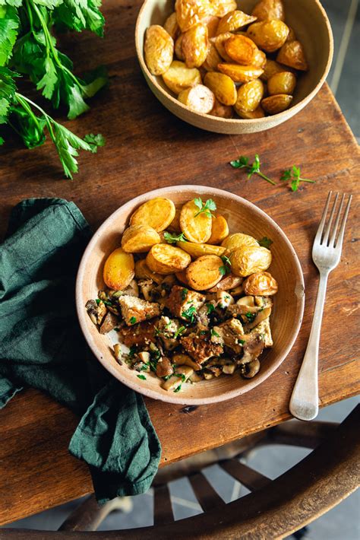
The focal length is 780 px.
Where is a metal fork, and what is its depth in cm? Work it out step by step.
Position in the image: (326, 266)
Edge pixels: (301, 419), (337, 193)
Size in pixels = √((337 − 301)² + (419 − 193)²) = 229 px
Physical size ≈ 20.2 cm
Distance = focal length × physical size / size in pixels = 780 × 20.2 / 229 = 68.8 cm
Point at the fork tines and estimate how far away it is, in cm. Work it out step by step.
Position in the image: (327, 225)
Edge pixels: (326, 246), (342, 193)
Size in pixels = √((342 − 326)² + (246 − 193)²) = 55 px
Physical size ≈ 5.1 cm
Distance = focal length × physical size / size in pixels = 780 × 5.1 / 55 = 72.3 cm
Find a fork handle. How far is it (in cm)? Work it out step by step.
Position in the image: (311, 365)
Edge pixels: (301, 418), (324, 274)
Size in pixels = √((324 − 301)² + (418 − 274)²) = 146 px
Physical size ≈ 12.8 cm
Distance = focal length × physical size / size in pixels = 780 × 12.8 / 146 = 68.4 cm
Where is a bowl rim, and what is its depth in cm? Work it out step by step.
Position in the image: (178, 396)
Edge pixels: (107, 218), (264, 378)
Size in pixels = √((264 − 107)² + (378 − 218)²) = 224 px
Physical size ≈ 18.6 cm
Distance = focal length × physical size / size in pixels = 780 × 18.6 / 224 = 64.8 cm
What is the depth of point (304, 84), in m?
0.724
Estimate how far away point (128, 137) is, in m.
0.745
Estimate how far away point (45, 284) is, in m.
0.679
